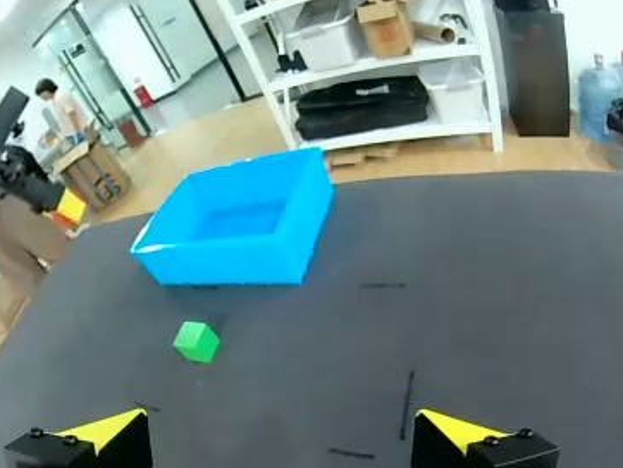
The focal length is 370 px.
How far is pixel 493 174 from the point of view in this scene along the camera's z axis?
41.7cm

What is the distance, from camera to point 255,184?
0.51 m

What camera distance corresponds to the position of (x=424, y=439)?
9.5cm

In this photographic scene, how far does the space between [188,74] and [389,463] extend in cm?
421.9

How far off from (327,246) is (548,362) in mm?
262

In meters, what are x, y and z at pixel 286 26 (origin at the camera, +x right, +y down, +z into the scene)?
(-0.132, -1.270, 1.953)

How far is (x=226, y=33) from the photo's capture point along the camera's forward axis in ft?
10.92

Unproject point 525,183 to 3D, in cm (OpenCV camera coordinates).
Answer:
(25.8, -7.1, 38.6)

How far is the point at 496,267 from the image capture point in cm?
31.4

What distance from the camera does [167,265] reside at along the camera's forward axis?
1.396ft

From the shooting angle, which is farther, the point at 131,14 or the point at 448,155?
the point at 131,14

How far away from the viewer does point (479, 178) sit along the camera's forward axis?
0.42 meters

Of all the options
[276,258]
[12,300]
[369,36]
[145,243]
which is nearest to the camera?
[276,258]

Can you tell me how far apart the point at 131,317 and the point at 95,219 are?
2.90 metres

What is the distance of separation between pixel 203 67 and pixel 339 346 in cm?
401.6

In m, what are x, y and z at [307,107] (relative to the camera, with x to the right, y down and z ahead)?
(-0.018, -0.706, 1.943)

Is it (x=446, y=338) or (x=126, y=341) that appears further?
(x=126, y=341)

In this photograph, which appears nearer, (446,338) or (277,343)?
(446,338)

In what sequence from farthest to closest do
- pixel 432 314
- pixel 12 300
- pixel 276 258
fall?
pixel 12 300 > pixel 276 258 > pixel 432 314

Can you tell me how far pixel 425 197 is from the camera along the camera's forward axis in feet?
1.39

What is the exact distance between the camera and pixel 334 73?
1649mm

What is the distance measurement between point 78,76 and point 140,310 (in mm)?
4384

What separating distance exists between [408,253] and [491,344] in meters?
0.13
